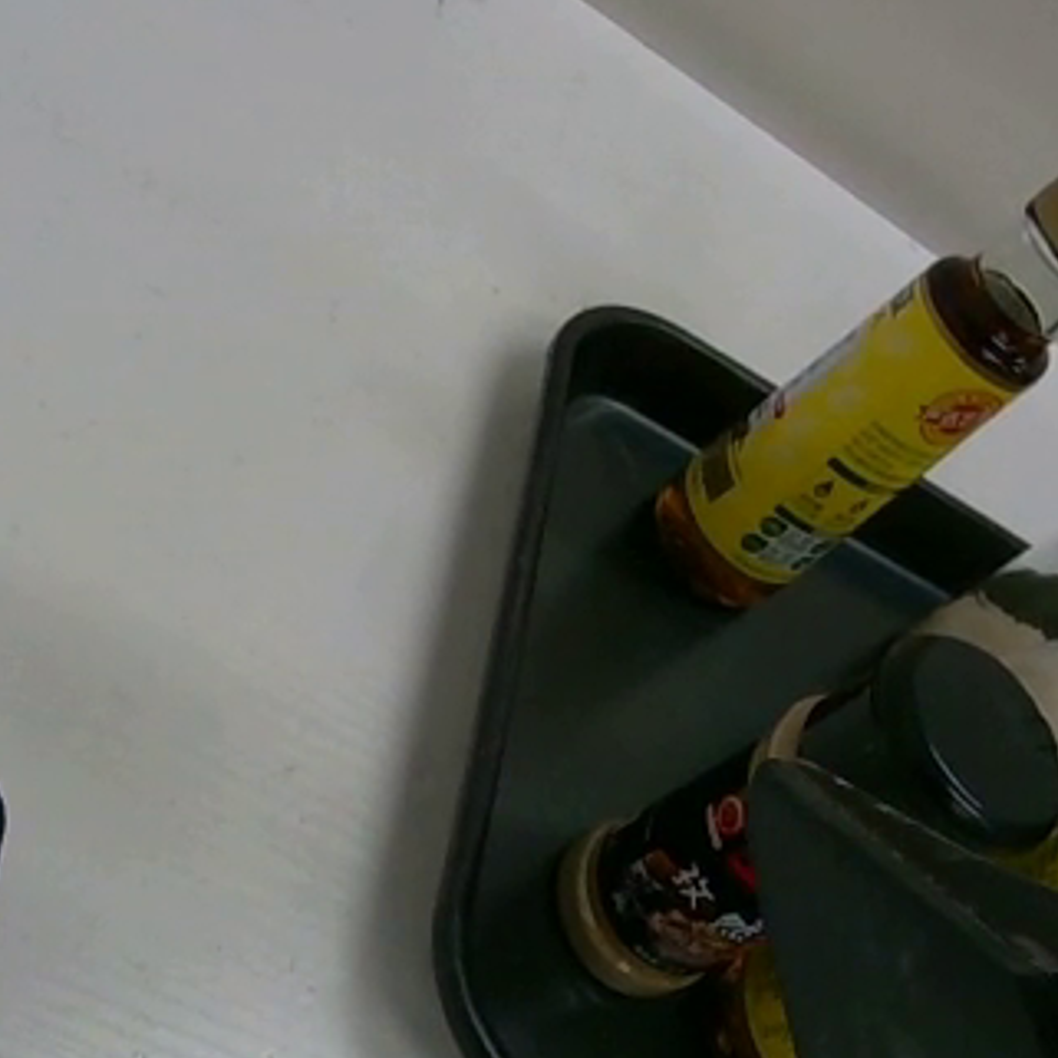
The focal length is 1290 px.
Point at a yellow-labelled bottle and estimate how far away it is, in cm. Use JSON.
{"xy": [954, 347], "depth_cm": 28.9}
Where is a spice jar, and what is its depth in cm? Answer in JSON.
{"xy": [947, 736], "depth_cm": 21.1}
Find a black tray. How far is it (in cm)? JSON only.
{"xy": [617, 687], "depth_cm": 33.4}
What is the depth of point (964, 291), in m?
0.29
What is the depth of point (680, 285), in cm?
43.8
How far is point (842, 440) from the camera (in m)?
0.31
